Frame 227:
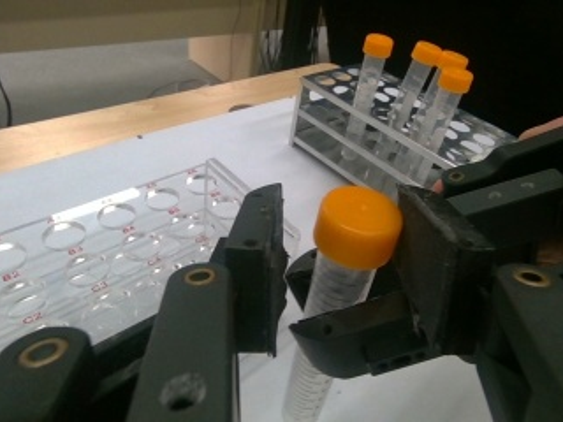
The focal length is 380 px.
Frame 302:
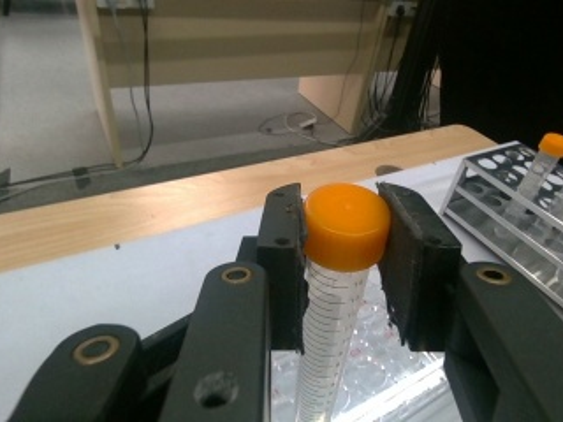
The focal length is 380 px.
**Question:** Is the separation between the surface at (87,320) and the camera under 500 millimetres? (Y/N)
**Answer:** Y

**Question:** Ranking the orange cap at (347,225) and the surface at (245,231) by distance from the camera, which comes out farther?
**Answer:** the surface at (245,231)

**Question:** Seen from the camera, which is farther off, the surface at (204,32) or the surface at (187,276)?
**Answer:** the surface at (204,32)

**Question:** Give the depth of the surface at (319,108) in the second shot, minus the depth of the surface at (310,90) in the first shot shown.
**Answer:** 1860 millimetres

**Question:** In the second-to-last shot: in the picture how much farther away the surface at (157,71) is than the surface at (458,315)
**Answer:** 2045 millimetres

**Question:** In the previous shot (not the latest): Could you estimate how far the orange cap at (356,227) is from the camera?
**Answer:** 93 millimetres

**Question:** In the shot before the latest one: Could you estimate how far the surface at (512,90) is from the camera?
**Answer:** 996 millimetres

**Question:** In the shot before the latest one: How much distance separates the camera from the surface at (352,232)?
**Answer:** 92 millimetres

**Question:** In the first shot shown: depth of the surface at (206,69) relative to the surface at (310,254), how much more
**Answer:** 2031 millimetres

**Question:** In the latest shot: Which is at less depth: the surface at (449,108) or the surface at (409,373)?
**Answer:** the surface at (409,373)

